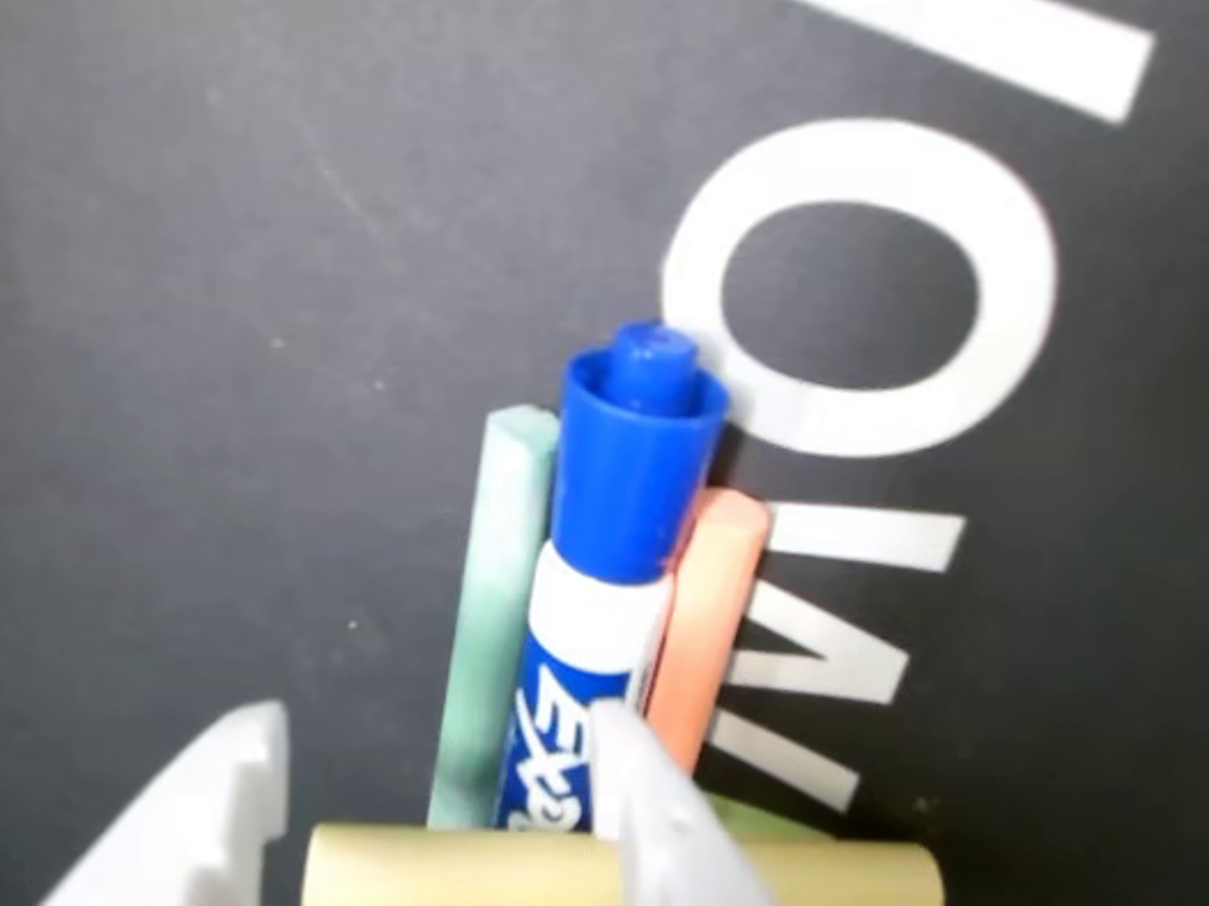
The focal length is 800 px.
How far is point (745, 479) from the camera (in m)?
0.10
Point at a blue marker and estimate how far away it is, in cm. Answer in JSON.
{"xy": [644, 412], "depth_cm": 8.4}
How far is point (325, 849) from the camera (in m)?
0.10
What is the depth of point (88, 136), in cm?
10.4
